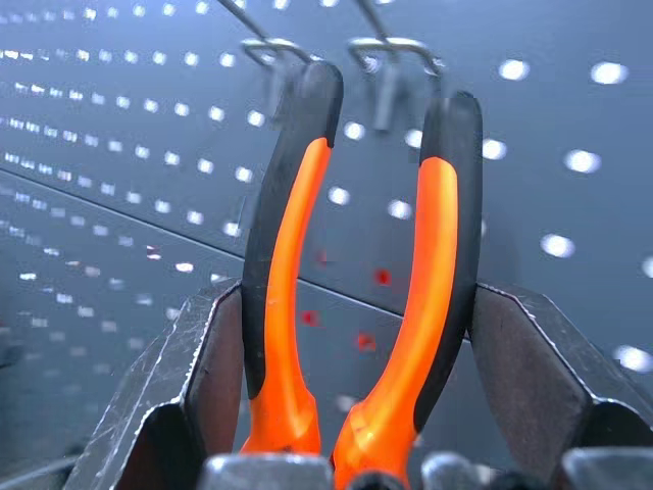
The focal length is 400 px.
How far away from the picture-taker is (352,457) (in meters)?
0.079

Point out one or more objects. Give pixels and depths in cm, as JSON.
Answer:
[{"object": "pegboard", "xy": [123, 123], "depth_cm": 23.8}, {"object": "pliers", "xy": [427, 272], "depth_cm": 8.6}]

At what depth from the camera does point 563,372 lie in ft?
0.206

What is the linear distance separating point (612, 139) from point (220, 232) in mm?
165

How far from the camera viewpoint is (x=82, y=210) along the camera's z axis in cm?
26.0

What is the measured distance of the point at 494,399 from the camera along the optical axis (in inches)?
3.28

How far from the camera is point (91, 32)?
0.256 metres

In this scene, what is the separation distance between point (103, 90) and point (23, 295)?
0.164 m

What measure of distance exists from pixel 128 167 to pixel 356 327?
166 millimetres

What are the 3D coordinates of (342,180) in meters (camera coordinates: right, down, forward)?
(0.009, -0.028, 0.172)

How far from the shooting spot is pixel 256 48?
19.0cm

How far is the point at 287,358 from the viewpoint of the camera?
0.087 meters

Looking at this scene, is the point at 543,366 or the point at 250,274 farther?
the point at 250,274

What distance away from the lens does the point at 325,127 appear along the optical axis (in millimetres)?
92

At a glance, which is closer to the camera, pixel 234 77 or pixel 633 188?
pixel 633 188

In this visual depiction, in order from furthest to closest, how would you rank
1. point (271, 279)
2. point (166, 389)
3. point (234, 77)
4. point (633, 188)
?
point (234, 77), point (633, 188), point (271, 279), point (166, 389)

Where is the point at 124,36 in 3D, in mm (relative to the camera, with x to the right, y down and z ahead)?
(-118, -125, 239)

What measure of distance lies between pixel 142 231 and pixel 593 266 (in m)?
0.217
